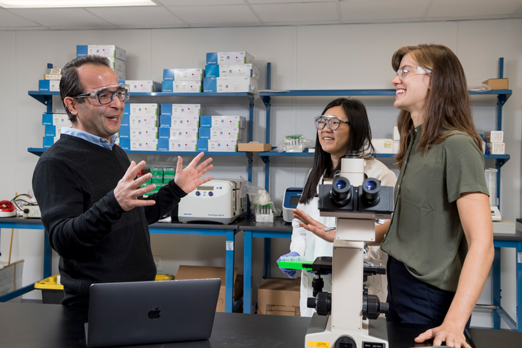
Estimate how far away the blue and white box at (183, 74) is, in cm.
356.1
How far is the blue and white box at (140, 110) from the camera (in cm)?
357.8
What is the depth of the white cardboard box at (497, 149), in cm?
315.2
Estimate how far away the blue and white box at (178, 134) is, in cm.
353.1
